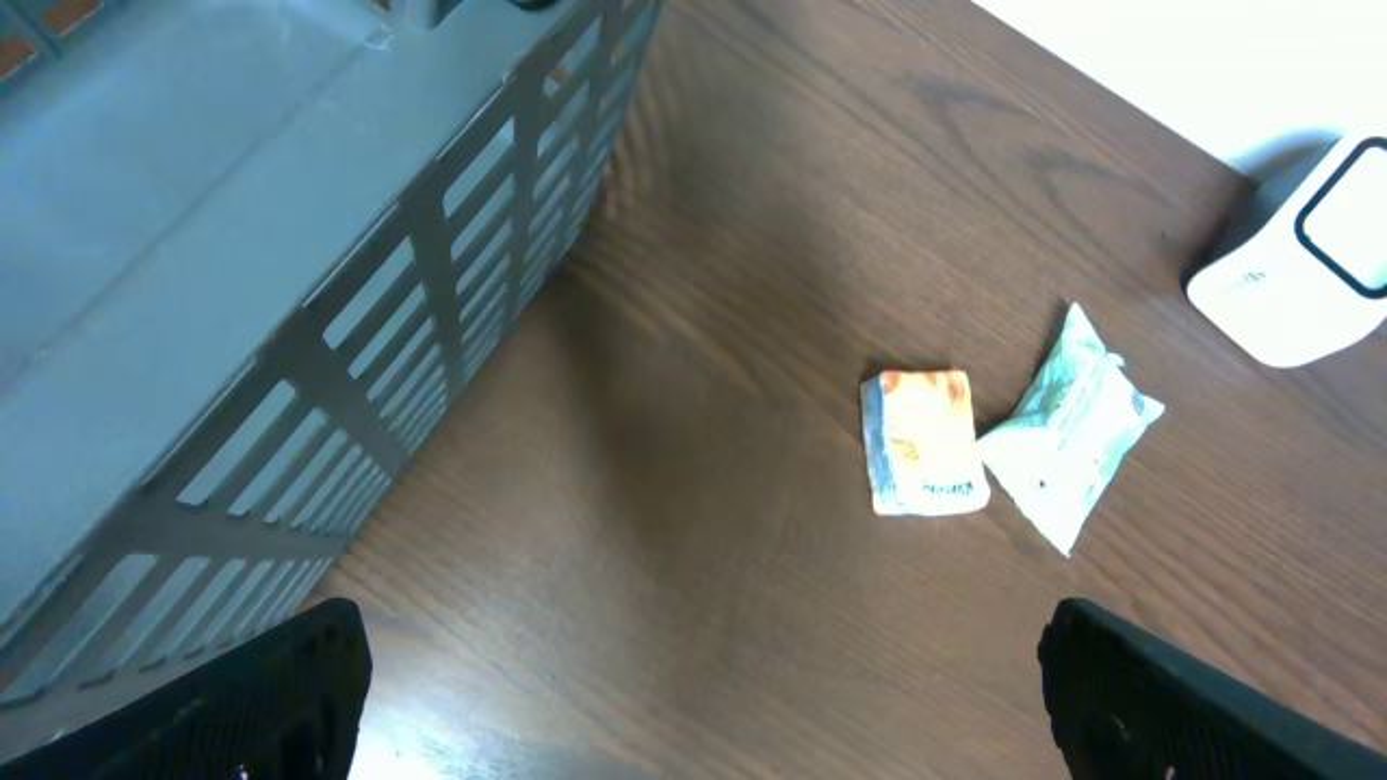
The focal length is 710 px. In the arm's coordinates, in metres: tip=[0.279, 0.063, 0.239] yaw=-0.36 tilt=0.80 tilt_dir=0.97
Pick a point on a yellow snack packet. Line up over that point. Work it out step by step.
Yellow snack packet: at (926, 477)
Going straight down, the gripper lands at: (567, 626)
Error right in the image: about 0.175 m
Error up in the image: about 0.074 m
Image right, in the arm's axes = (cos(yaw), sin(yaw)) = (cos(-0.36), sin(-0.36)) = (0.936, -0.352)
Image up, in the arm's axes = (-sin(yaw), cos(yaw)) = (0.352, 0.936)
Move = error right * image right + error up * image up = 0.175 * (0.936, -0.352) + 0.074 * (0.352, 0.936) = (0.190, 0.008) m
Goal = tip + move = (0.279, 0.063) + (0.190, 0.008) = (0.469, 0.071) m
Length of the move = sqrt(0.190^2 + 0.008^2) = 0.190 m
Lined up to begin with (within 0.02 m)? 0.190 >= 0.02, so no
